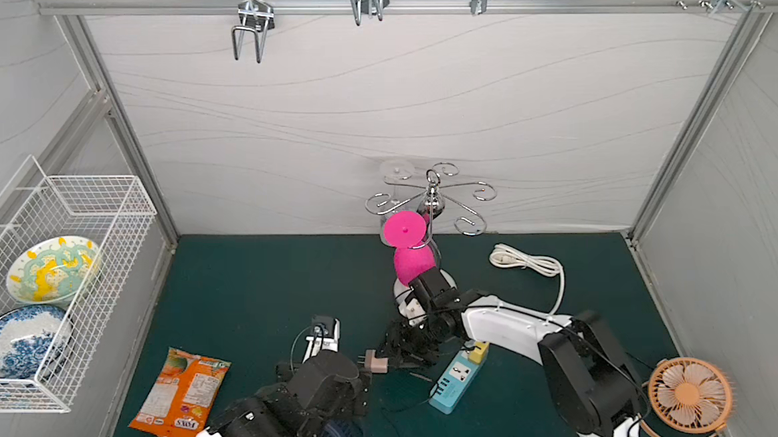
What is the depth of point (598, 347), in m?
0.593
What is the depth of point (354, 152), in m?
1.108
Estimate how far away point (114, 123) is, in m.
0.992
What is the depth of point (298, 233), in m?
1.293
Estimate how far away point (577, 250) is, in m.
1.223
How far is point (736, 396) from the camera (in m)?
0.858
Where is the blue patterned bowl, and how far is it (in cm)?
(21, 342), 64.2 cm
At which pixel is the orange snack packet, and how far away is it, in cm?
(184, 390), 93.5 cm
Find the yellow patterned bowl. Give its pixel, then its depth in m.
(51, 270), 0.716 m
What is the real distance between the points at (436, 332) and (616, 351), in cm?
32.7
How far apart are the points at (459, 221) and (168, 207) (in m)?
0.751
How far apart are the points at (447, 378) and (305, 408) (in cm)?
44.6
